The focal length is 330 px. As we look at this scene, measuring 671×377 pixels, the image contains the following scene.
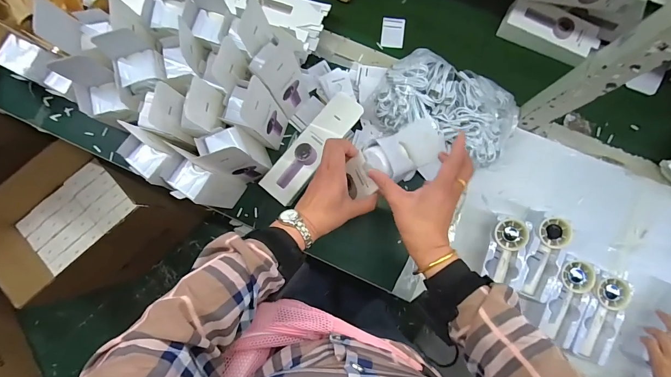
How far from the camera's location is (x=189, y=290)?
1.125 ft

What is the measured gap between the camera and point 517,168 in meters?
0.67

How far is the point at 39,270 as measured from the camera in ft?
4.09

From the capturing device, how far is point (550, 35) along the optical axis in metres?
0.66

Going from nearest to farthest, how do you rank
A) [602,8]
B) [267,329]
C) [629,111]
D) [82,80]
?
[267,329] < [82,80] < [602,8] < [629,111]

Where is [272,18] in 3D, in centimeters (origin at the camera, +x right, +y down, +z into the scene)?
(-12.6, -34.0, 67.0)

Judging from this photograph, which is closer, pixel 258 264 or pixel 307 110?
pixel 258 264

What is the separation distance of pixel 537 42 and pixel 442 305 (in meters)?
0.58

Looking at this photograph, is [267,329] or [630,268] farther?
[630,268]

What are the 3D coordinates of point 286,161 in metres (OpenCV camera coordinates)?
(-0.094, -0.052, 0.635)

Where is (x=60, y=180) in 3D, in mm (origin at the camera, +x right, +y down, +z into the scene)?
(-918, -25, 1115)

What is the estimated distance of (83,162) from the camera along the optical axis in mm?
1121

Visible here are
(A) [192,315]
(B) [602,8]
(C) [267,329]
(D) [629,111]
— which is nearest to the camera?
(A) [192,315]

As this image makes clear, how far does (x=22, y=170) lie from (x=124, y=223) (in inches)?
13.99

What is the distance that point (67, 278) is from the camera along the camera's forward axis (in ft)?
3.12

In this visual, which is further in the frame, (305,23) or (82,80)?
(305,23)

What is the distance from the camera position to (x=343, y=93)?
64.9 centimetres

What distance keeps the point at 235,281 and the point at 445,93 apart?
51.2 cm

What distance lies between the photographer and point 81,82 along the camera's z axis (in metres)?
0.54

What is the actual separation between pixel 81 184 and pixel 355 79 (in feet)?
3.30

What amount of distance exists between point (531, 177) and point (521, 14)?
322 mm

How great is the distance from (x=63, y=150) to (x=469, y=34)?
1.20 metres

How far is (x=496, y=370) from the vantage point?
0.35 metres
